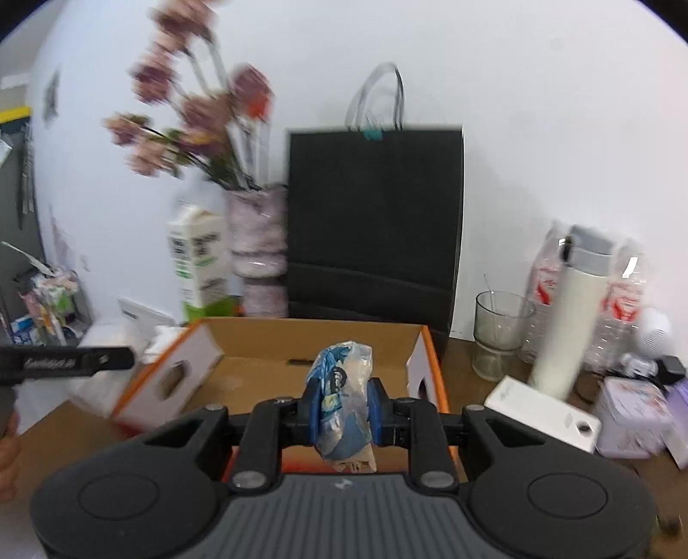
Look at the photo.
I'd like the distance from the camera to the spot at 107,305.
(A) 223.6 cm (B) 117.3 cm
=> (B) 117.3 cm
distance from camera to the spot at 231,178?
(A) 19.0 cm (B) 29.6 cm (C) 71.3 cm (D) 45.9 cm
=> (D) 45.9 cm
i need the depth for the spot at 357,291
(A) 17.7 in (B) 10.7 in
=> (A) 17.7 in
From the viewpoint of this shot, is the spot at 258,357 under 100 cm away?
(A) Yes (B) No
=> (A) Yes
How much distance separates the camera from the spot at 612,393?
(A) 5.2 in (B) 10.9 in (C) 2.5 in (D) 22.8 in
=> (B) 10.9 in
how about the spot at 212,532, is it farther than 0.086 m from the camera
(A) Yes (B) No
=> (B) No
